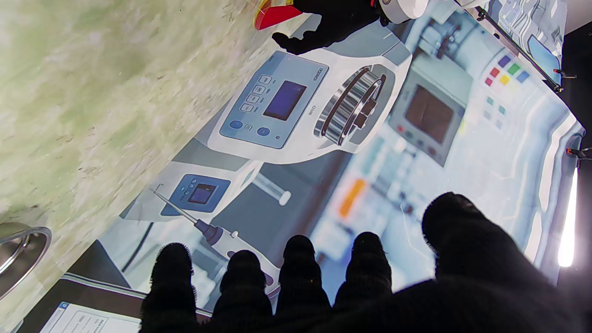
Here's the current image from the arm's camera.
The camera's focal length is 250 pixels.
Would you say the point at (x=382, y=23) sits under 60 centimetres away from the camera?
Answer: yes
Checking: how far is the point at (x=9, y=302) from my camera right now? Roughly is fine.
Answer: around 31 centimetres
Does the point at (x=572, y=211) lie farther from the camera than the point at (x=501, y=28)?
Answer: no
What's the depth of the point at (x=28, y=181) in this frame? Roughly is fine.
Answer: around 21 centimetres
How far apart are the point at (x=161, y=99) and the point at (x=501, y=28) in real space, point to point? Roughly is fine.
Answer: around 166 centimetres
How far does the camera sit from the point at (x=165, y=79)? Roughly is fine.
Answer: around 29 centimetres
Report the depth value at the point at (x=161, y=99). Roughly is fine.
Answer: around 31 centimetres
